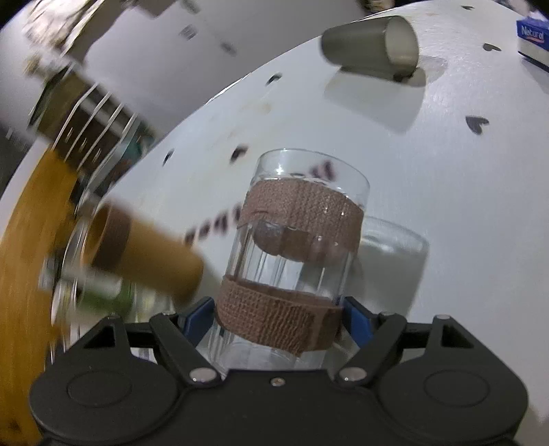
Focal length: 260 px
[INFO] the spot at pixel <145, 63> distance to camera: 31.3 in
[INFO] the spot at pixel <406, 70> depth value: 8.6 in
[INFO] 3D distance between the spot at pixel <247, 305> and the spot at pixel <188, 180>: 12.2 in
[INFO] extra depth of the spot at pixel <110, 206> over the spot at pixel <247, 305>: 3.1 in
[INFO] the spot at pixel <187, 30> depth: 28.1 in
[INFO] the spot at pixel <383, 296> vs the spot at pixel <188, 180> closest: The spot at pixel <383, 296>
